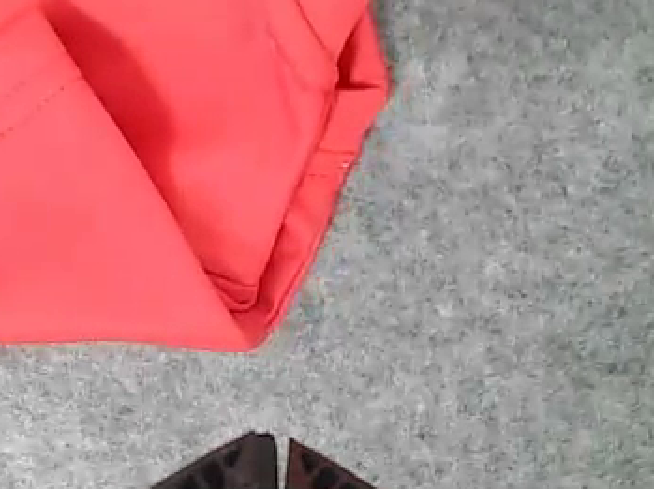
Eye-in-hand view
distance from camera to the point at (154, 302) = 0.21 metres
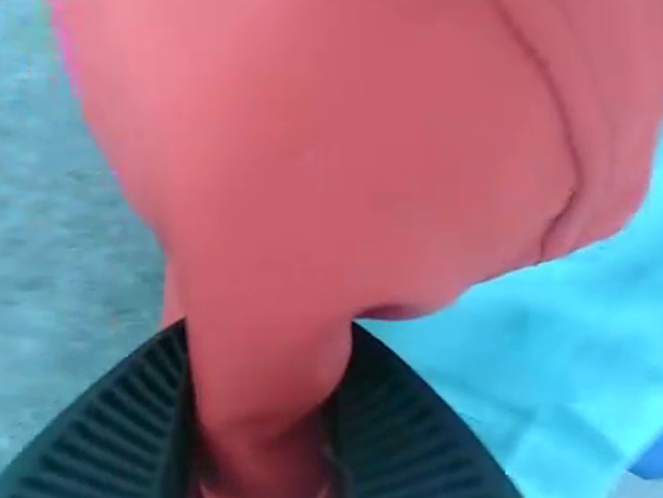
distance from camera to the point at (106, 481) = 0.09 metres
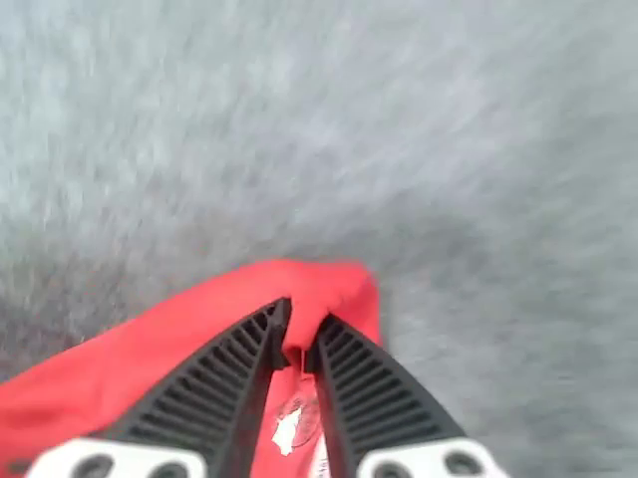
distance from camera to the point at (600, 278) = 0.23 metres
